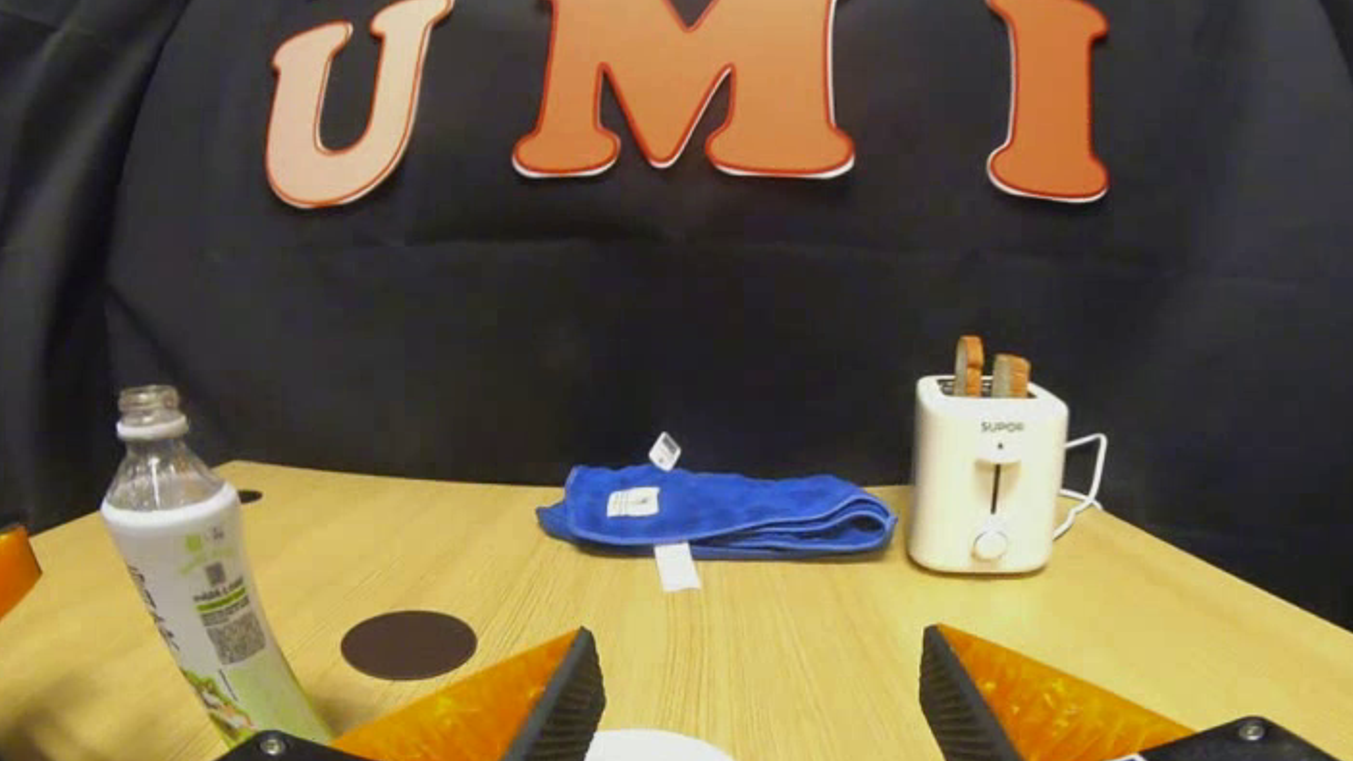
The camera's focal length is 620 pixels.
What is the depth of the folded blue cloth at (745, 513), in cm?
60.7
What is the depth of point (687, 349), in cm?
74.0
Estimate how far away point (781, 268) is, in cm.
71.9
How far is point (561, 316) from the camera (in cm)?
70.9
